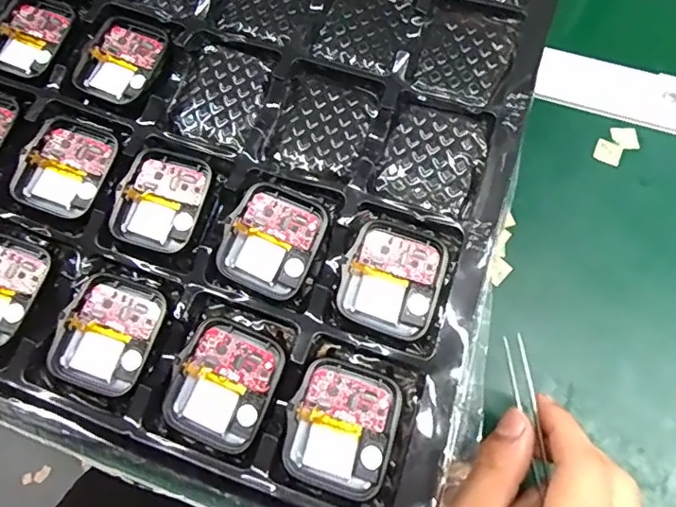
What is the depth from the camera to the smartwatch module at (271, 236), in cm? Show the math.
Edges: (290, 196), (252, 290)
Actual size across the line of sight: about 4.2 cm
Size in pixels = sqrt((290 - 252)^2 + (290 - 196)^2) = 101 px
Focal length: about 540 px
Depth = focal length * actual size / size in pixels = 540 * 4.2 / 101 = 22.5 cm
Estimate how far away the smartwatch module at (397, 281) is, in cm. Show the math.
Edges: (342, 264), (437, 300)
Actual size across the line of sight: about 4.0 cm
Size in pixels = sqrt((437 - 342)^2 + (300 - 264)^2) = 102 px
Depth = focal length * actual size / size in pixels = 540 * 4.0 / 102 = 21.2 cm
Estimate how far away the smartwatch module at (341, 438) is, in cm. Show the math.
Edges: (362, 372), (318, 488)
Actual size across the line of sight: about 4.5 cm
Size in pixels = sqrt((362 - 318)^2 + (488 - 372)^2) = 124 px
Depth = focal length * actual size / size in pixels = 540 * 4.5 / 124 = 19.6 cm
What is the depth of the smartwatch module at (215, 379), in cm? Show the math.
Edges: (246, 332), (197, 442)
Actual size across the line of sight: about 4.6 cm
Size in pixels = sqrt((246 - 197)^2 + (442 - 332)^2) = 120 px
Depth = focal length * actual size / size in pixels = 540 * 4.6 / 120 = 20.7 cm
